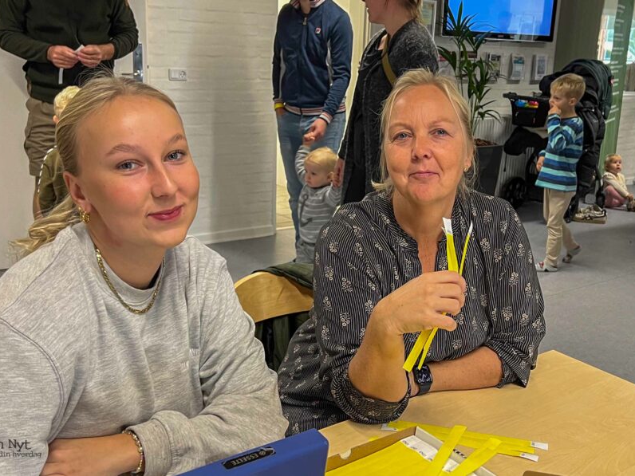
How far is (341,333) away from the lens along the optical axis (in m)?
1.35

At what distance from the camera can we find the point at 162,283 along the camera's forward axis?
3.72ft

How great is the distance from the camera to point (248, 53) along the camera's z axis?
457 cm

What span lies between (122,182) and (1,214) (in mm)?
3304

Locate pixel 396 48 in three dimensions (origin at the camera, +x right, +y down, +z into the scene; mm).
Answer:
(301, -727, 2586)

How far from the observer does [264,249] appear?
4626mm

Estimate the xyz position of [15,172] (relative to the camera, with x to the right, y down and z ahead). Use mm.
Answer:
(-1693, -367, 3906)

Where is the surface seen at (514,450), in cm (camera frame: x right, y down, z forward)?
(33, 35, 111)

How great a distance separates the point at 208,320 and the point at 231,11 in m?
3.64

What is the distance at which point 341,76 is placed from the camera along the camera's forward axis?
400 centimetres

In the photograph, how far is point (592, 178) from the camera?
15.3 ft

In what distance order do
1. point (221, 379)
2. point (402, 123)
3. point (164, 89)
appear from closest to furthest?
point (221, 379), point (402, 123), point (164, 89)

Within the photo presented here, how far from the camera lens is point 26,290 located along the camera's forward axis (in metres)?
0.97

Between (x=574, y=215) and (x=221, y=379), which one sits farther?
(x=574, y=215)

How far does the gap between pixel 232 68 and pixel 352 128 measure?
6.52ft

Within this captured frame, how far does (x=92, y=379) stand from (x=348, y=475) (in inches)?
15.8

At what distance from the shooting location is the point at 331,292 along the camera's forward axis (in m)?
1.39

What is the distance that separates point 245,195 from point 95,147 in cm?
382

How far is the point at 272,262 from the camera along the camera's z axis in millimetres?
4317

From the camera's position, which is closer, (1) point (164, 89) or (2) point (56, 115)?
(2) point (56, 115)

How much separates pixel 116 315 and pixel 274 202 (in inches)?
155

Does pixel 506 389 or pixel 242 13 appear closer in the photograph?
pixel 506 389

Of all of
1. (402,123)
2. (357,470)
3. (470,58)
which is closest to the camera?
(357,470)
